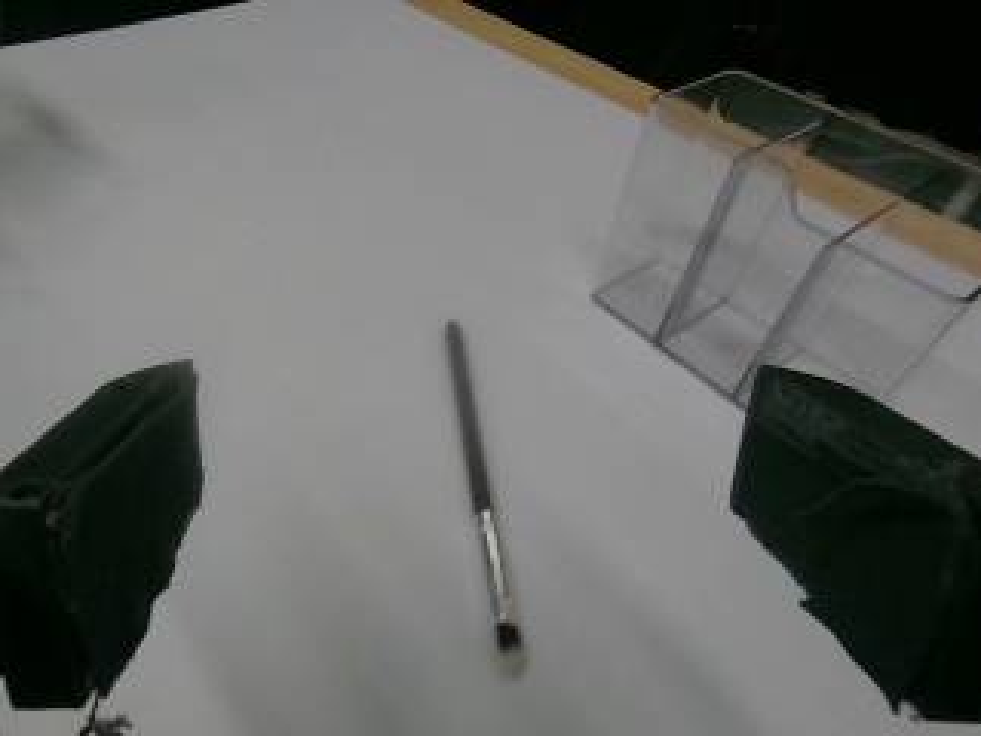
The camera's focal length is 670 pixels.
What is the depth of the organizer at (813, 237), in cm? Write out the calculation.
Actual span ≈ 12.5 cm
Opposite edges: (624, 192), (957, 318)
Apparent span = sqrt((957 - 624)^2 + (318 - 192)^2) = 356 px
Depth = focal length * actual span / apparent span = 670 * 12.5 / 356 = 23.5 cm
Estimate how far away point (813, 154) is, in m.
0.276
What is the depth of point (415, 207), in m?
0.379
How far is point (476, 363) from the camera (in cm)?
29.6
